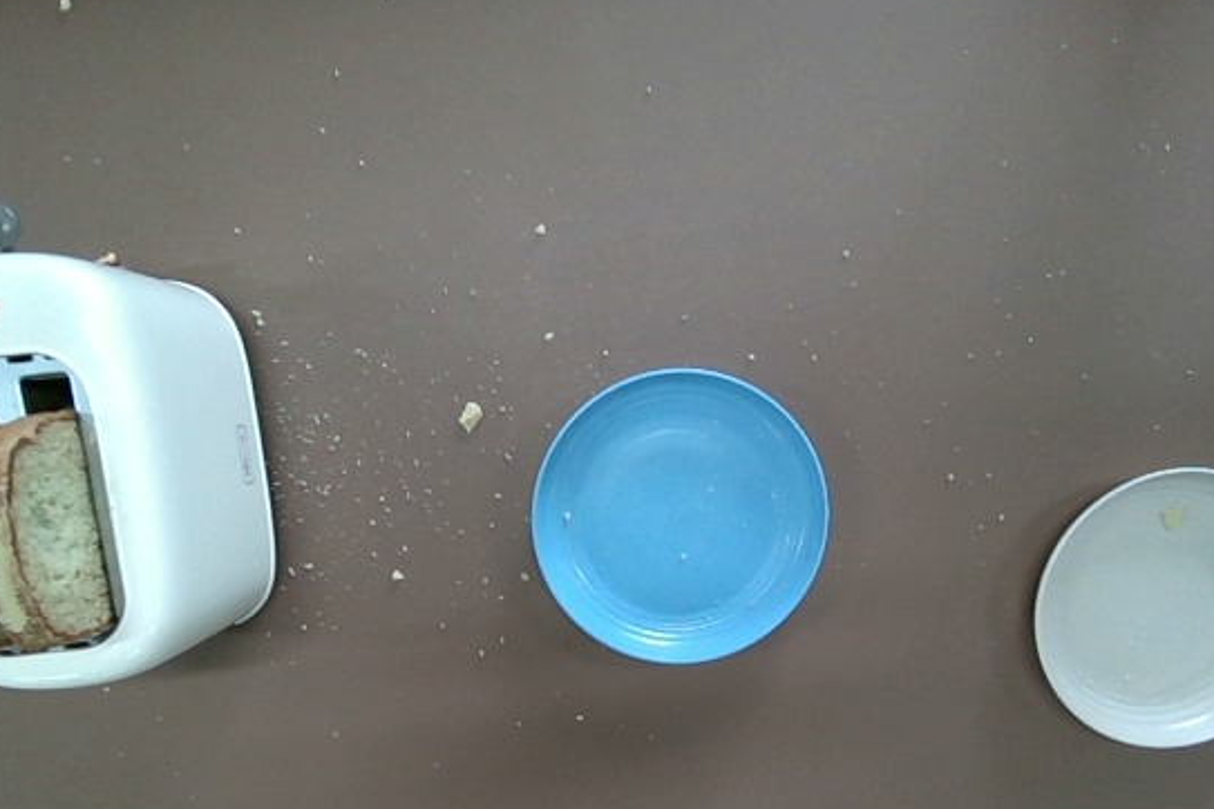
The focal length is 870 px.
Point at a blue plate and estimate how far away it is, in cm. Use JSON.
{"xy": [678, 495], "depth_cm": 59.1}
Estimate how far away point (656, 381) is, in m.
0.566
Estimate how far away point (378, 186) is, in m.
0.566
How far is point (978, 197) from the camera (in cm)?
57.1
